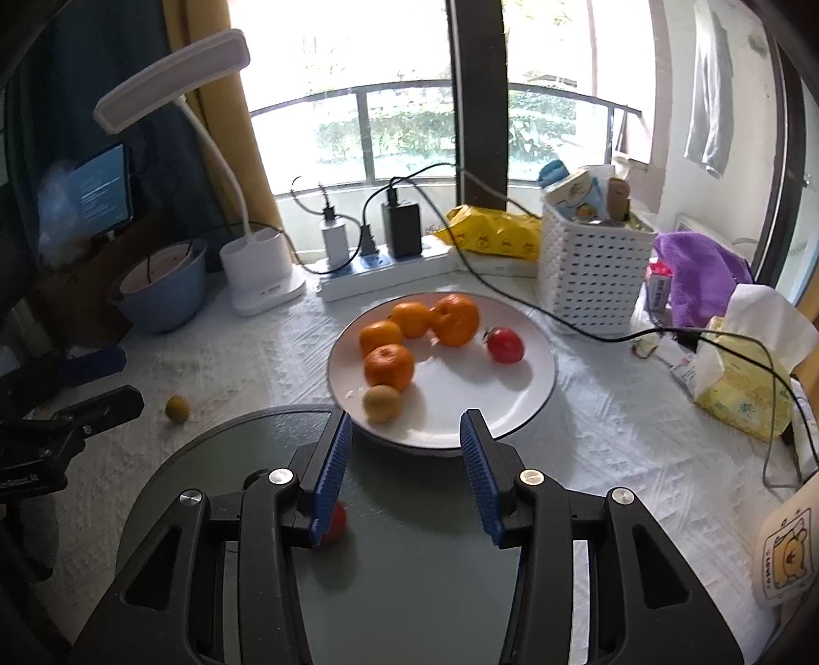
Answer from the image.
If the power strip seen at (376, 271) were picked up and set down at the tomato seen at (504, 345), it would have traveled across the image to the right.
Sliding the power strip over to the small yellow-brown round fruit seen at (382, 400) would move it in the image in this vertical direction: down.
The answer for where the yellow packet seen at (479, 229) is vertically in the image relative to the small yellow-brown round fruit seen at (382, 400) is up.
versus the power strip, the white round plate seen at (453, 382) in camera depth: closer
